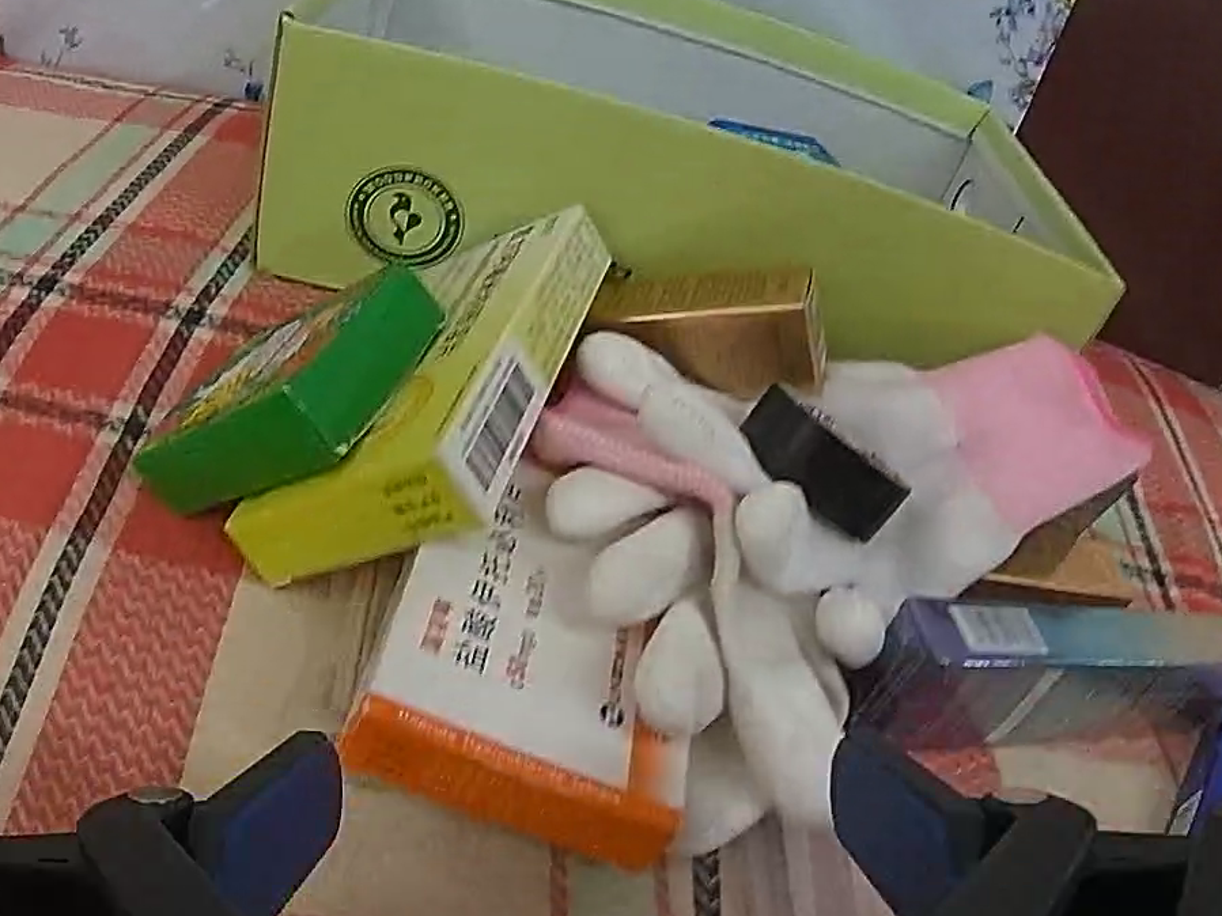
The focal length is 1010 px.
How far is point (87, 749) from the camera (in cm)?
18.5
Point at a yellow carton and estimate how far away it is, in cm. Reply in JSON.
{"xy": [435, 460], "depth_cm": 19.2}
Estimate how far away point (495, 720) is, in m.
0.184
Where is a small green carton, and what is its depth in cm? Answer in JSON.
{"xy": [299, 393], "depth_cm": 20.0}
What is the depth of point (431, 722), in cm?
17.7
